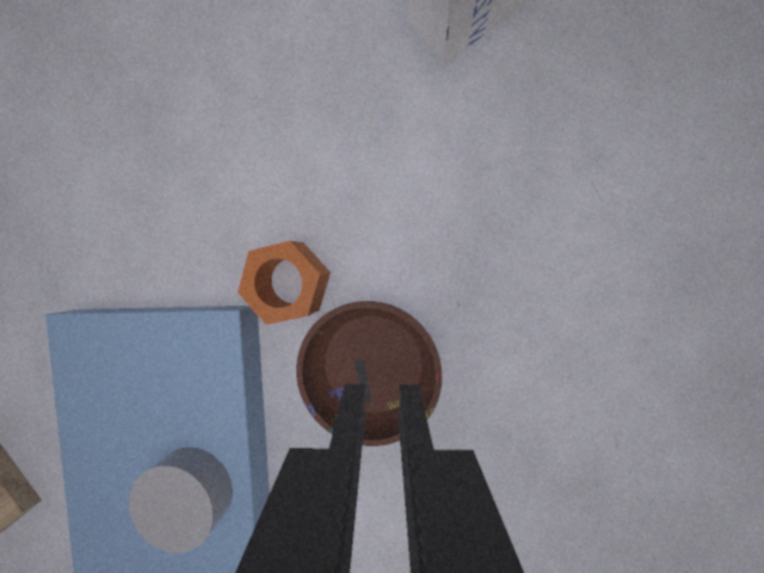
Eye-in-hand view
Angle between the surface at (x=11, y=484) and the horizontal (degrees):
89 degrees
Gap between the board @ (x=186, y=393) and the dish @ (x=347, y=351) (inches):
1 inch
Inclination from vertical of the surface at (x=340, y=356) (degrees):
90 degrees
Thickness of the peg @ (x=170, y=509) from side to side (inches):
2 inches
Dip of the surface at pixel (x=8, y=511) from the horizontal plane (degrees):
1 degree
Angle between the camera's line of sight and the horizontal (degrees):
81 degrees
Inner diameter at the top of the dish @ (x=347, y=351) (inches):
3 inches
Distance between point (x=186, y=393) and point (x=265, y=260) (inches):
3 inches
